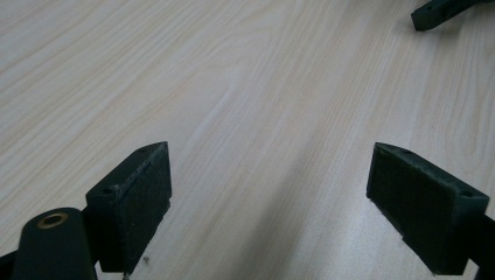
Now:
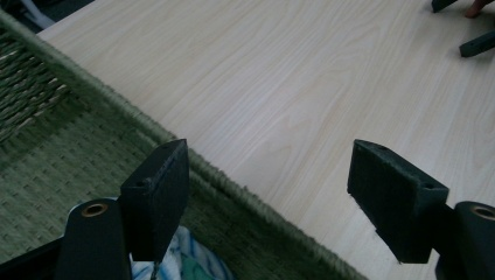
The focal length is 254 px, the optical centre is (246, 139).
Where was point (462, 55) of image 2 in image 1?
[417, 28]
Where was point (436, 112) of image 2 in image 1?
[384, 125]
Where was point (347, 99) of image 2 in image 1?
[231, 116]
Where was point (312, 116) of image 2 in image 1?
hidden
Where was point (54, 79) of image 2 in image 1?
out of view
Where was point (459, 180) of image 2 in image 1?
hidden
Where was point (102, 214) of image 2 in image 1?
on the gripper
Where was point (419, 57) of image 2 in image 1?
[355, 35]
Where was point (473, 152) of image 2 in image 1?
hidden
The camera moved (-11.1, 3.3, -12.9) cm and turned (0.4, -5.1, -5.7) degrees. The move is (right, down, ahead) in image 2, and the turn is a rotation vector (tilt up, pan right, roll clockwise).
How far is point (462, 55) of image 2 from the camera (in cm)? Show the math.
Same point in image 1: (417, 28)
Lens distortion: small
With the camera's turn undone = (417, 28) rotated by (-0.4, 5.1, 5.7) degrees = (463, 42)
Parallax in y = 42 - 55 = -13 px
Pixels from centre = 42 - 139 = -97 px
Depth = (focal length * move down - pixels from centre * move ahead) / parallax = (254 * 3.3 - (-97) * (-12.9)) / (-13) = (838.2 - 1251.3) / (-13) = -413.1 / (-13) = 31.8 cm
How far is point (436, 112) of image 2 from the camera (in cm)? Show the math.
Same point in image 1: (384, 125)
Lens distortion: small
With the camera's turn undone = (384, 125) rotated by (-0.4, 5.1, 5.7) degrees = (415, 142)
Parallax in y = 142 - 112 = 30 px
Pixels from centre = 142 - 139 = 3 px
Depth = (focal length * move down - pixels from centre * move ahead) / parallax = (254 * 3.3 - 3 * (-12.9)) / 30 = (838.2 - (-38.7)) / 30 = 876.9 / 30 = 29.2 cm
